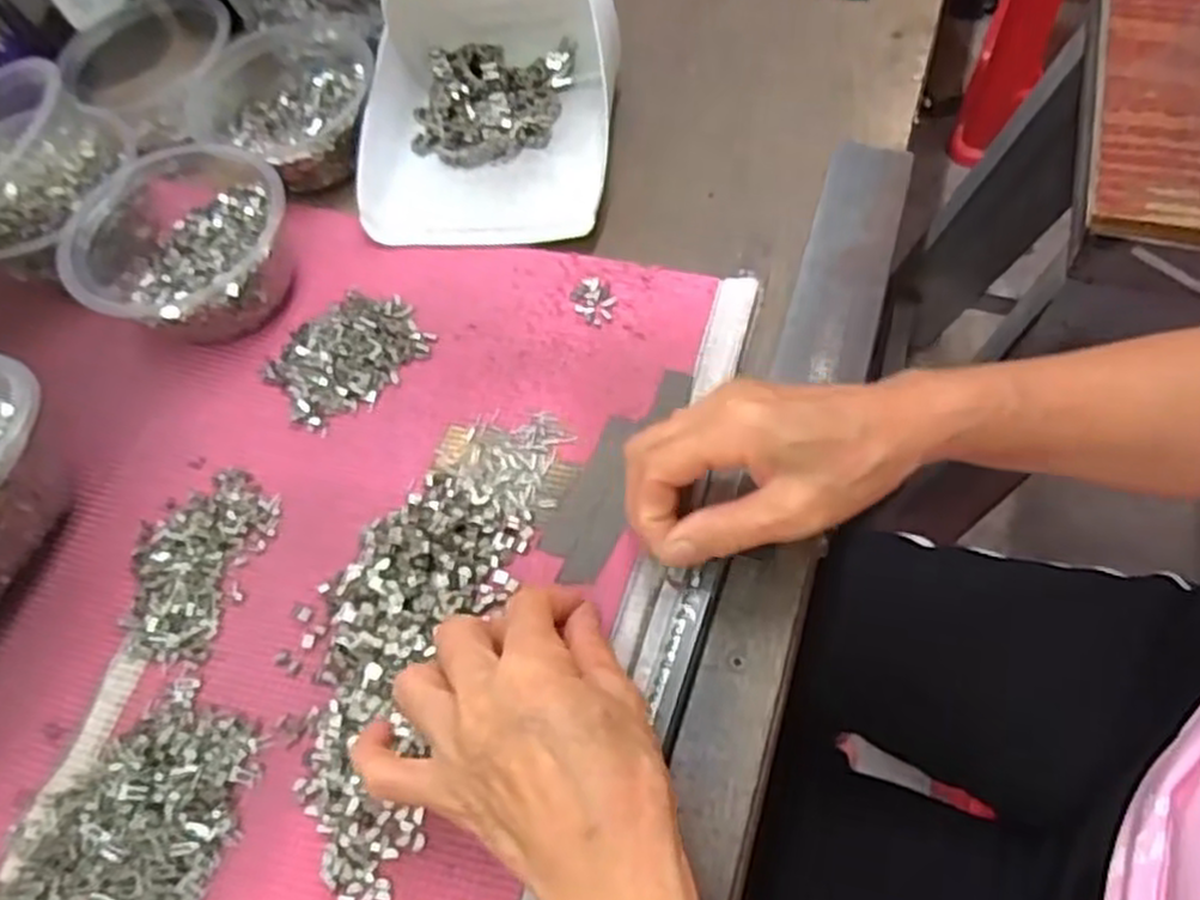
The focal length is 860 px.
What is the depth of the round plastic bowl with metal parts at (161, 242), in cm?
48.8
